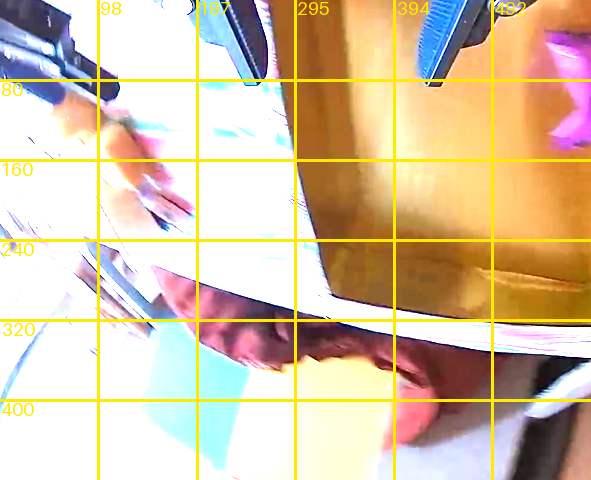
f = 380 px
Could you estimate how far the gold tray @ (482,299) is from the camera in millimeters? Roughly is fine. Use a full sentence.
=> In camera coordinates, the gold tray @ (482,299) has a depth of 294 millimeters.
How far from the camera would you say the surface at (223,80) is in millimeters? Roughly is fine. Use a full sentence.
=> The camera is separated from the surface at (223,80) by 238 millimeters.
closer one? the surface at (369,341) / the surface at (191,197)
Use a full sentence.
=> Of the surface at (369,341) and the surface at (191,197), the lower depth value goes to the surface at (191,197).
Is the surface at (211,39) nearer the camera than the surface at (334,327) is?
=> yep
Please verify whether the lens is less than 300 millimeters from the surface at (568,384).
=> nope
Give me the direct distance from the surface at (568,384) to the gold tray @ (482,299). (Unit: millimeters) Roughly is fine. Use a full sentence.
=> distance from the surface at (568,384) to the gold tray @ (482,299) is roughly 552 millimeters
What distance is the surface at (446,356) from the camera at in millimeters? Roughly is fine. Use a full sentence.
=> The image puts the surface at (446,356) at a depth of 678 millimeters.
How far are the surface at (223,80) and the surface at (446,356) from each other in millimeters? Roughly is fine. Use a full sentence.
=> The 3D distance between the surface at (223,80) and the surface at (446,356) comes to 656 millimeters.
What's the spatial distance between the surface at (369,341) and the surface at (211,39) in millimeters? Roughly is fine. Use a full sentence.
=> Between the surface at (369,341) and the surface at (211,39), the distance is 678 millimeters.
